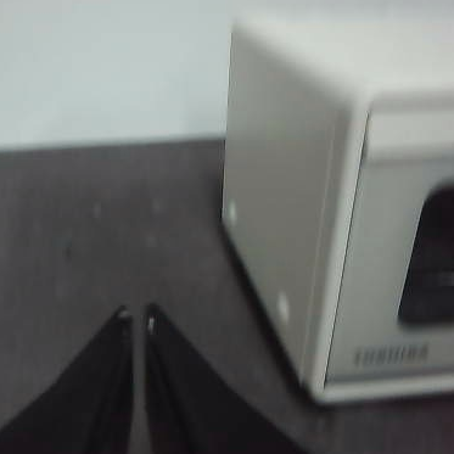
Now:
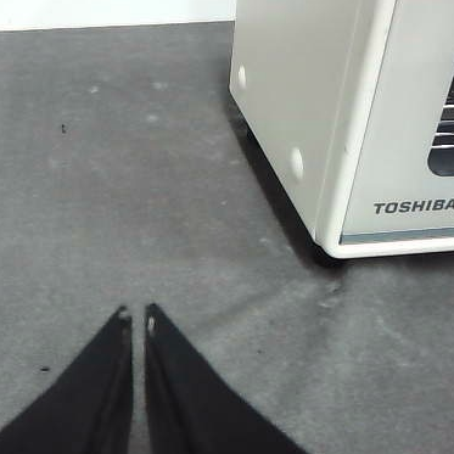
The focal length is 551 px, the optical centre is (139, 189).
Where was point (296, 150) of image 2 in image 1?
[282, 295]
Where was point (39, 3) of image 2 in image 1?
[45, 122]
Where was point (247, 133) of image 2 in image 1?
[239, 262]
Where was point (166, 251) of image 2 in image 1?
hidden
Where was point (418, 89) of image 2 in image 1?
[381, 263]
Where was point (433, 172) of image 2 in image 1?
[403, 328]
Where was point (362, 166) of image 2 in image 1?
[339, 324]
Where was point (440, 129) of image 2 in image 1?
[404, 293]
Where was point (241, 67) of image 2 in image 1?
[232, 203]
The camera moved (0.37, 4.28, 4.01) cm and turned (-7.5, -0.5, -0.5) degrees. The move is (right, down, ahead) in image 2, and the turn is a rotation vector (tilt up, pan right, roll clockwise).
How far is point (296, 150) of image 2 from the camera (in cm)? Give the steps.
In image 1: (282, 295)
Lens distortion: small
With the camera's turn undone = (282, 295) rotated by (7.5, 0.5, 0.5) degrees = (284, 223)
Parallax in y = 223 − 150 = 73 px
Pixels from centre = 223 − 189 = 34 px
Depth = (focal length × move down − pixels from centre × move ahead) ÷ parallax = (551 × 4.28 − 34 × 4.01) ÷ 73 = (2358.28 − 136.34) ÷ 73 = 2221.94 ÷ 73 = 30.4 cm
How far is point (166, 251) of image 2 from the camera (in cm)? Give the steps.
In image 1: hidden, so can't triangulate
Depth ≈ 32.9 cm
